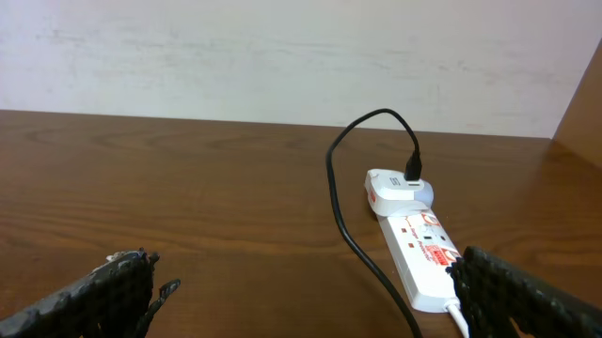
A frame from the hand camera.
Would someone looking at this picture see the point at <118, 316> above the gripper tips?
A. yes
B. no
B
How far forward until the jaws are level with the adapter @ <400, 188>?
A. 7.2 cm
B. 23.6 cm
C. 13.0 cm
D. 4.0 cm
B
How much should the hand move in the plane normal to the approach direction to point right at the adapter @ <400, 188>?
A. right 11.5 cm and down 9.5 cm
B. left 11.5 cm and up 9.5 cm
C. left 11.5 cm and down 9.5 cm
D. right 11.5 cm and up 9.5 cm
A
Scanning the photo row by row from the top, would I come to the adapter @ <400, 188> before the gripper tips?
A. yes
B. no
A
